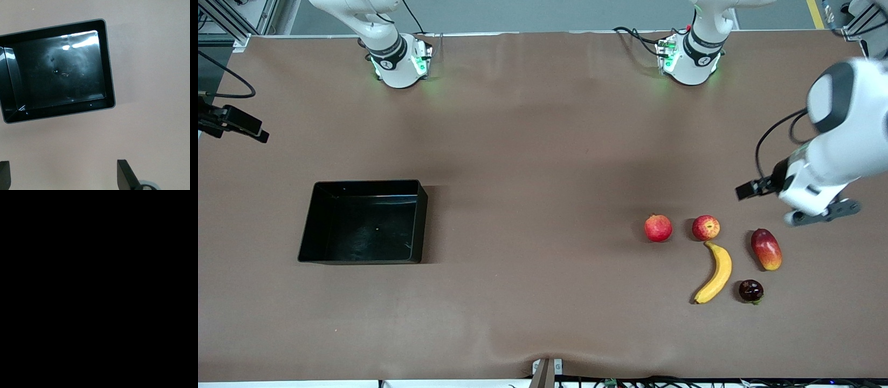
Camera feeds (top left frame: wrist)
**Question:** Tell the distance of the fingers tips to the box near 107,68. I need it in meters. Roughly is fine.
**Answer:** Approx. 0.40 m.

